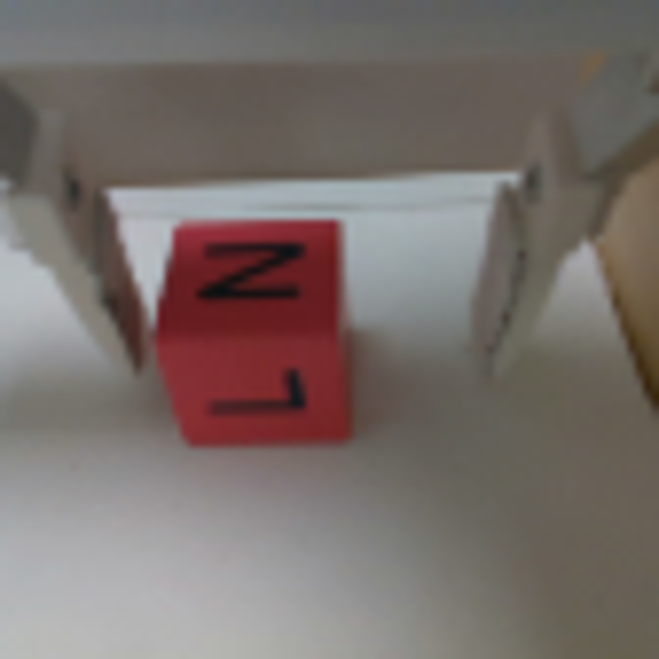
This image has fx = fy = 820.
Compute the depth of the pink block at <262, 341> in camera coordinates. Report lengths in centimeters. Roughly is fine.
It's about 14 cm away.

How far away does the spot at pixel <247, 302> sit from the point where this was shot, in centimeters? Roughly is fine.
It's roughly 14 cm from the lens.

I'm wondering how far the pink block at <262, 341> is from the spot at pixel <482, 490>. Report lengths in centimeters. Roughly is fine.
I'd say 6 cm.

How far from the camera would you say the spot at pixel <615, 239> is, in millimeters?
It's about 191 mm away.

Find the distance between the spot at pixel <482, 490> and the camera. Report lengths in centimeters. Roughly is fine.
Approximately 16 cm.

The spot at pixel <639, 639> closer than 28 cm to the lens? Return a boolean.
True

